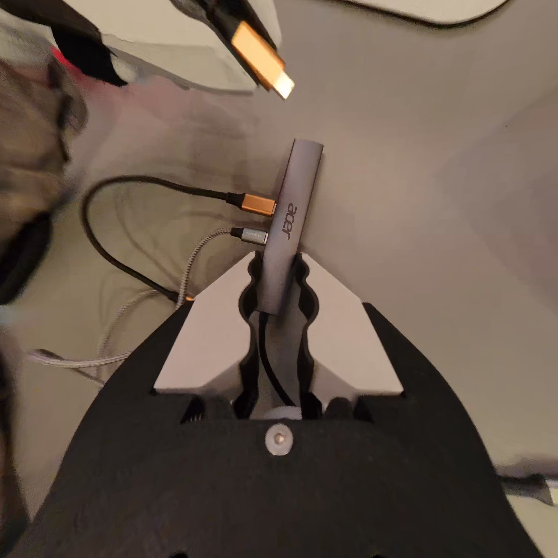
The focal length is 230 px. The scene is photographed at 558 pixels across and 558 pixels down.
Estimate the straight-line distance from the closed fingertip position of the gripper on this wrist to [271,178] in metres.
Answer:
0.067

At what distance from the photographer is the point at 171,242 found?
20.2 cm

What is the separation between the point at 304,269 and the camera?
118mm

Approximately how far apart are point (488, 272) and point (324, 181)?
108 millimetres

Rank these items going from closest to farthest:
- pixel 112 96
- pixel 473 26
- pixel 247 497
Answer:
pixel 247 497
pixel 473 26
pixel 112 96

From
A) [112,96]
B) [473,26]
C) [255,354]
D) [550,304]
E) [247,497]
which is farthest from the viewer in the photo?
[112,96]

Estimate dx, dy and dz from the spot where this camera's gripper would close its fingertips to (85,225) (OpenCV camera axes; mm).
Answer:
(-206, -41, 96)

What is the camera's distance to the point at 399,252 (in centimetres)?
13.8

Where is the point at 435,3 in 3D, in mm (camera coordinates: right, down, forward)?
(101, -179, 152)

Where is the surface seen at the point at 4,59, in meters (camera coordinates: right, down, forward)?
(-0.188, -0.150, 0.160)

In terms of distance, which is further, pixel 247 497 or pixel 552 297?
pixel 552 297

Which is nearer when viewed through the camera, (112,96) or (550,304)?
(550,304)

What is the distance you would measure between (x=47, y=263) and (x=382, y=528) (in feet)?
1.173

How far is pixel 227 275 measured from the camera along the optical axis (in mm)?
109

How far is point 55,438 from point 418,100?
0.387 meters

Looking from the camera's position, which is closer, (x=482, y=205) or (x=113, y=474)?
(x=113, y=474)

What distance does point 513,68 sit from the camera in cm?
13.3

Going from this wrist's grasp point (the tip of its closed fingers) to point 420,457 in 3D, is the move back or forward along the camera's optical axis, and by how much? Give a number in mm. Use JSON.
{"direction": "back", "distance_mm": 105}

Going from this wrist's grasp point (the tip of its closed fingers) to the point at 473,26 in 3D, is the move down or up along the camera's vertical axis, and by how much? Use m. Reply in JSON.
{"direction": "up", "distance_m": 0.141}

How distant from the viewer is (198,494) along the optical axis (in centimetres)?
4.2

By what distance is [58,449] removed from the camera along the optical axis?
0.204 meters

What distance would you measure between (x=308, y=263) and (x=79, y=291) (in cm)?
24.1

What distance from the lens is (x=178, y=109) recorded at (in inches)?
9.05

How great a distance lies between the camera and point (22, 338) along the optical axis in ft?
0.822

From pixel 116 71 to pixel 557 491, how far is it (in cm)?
26.7

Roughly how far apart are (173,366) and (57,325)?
254 mm

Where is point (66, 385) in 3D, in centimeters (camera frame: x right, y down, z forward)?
(-19.4, 9.7, 21.4)
